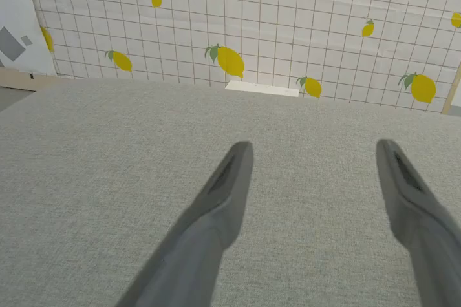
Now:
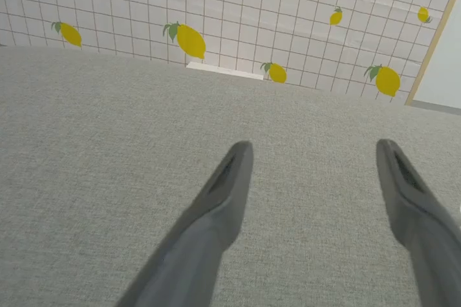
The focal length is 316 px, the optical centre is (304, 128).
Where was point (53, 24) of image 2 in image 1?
[107, 53]
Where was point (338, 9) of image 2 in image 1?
[370, 21]
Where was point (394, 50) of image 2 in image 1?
[428, 57]
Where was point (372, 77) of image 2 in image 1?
[406, 86]
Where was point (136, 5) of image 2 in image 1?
[180, 31]
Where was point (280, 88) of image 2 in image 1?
[321, 104]
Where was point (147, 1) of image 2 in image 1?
[189, 27]
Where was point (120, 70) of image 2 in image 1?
[176, 96]
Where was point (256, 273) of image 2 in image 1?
[316, 281]
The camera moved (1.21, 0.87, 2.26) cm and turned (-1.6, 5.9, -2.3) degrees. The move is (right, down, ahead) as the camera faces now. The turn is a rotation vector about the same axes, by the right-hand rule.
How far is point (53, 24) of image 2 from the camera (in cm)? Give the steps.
Match in image 1: (107, 53)
Lens distortion: too large to triangulate
Depth by eye ≈ 88.3 cm
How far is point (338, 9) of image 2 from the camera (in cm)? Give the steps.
Match in image 1: (370, 21)
Lens distortion: small
With the camera's turn undone = (370, 21) rotated by (1.6, -5.9, 2.3) degrees = (341, 15)
Disparity in y = 15 - 9 = 6 px, too small to triangulate
Depth by eye ≈ 86.3 cm
